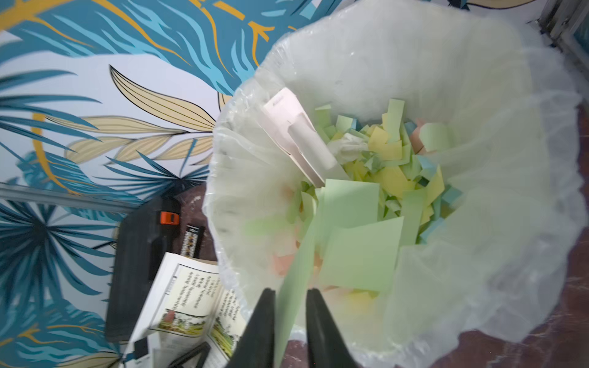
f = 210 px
Q: How far does the arm still need to advance before the fingertips are even with the pale green paper sticky note at (x=350, y=198)? [mm]
A: 113mm
Q: Please say whether the pale green paper sticky note at (x=350, y=198) lies to the right of the robot's hand.
A: yes
